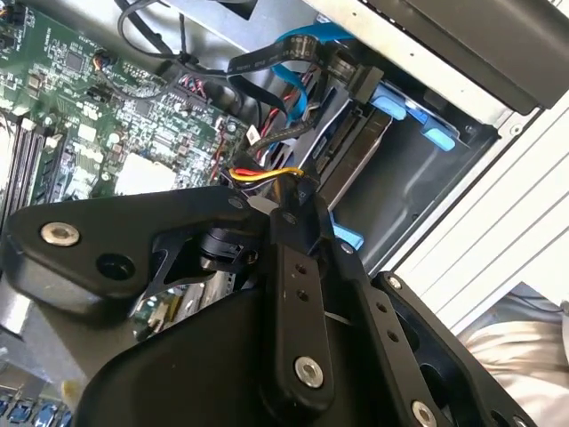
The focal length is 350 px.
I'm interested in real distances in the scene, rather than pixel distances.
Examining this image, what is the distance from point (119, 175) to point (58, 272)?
0.287 m

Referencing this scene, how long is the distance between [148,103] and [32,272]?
26.1 centimetres

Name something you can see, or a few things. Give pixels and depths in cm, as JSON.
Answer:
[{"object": "disk", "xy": [356, 164], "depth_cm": 18.4}]

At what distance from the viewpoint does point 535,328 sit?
2.470 feet

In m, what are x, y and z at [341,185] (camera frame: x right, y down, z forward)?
(0.031, -0.015, 0.191)

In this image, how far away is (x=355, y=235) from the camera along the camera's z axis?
201 millimetres

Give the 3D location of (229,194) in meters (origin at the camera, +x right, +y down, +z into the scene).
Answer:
(-0.017, -0.006, 0.111)

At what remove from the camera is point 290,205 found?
136 millimetres

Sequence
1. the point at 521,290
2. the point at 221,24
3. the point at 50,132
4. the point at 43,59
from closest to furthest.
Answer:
the point at 221,24 < the point at 43,59 < the point at 50,132 < the point at 521,290

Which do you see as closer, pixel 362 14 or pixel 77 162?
pixel 362 14

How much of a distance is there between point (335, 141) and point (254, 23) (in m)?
0.081

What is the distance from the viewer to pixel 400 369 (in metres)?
0.072

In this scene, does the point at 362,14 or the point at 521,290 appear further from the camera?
the point at 521,290

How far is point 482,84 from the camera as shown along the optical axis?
147 mm

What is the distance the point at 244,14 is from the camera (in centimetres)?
19.0

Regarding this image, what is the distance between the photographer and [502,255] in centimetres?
41.9

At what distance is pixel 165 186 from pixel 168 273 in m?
0.247

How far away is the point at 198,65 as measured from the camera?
0.280m
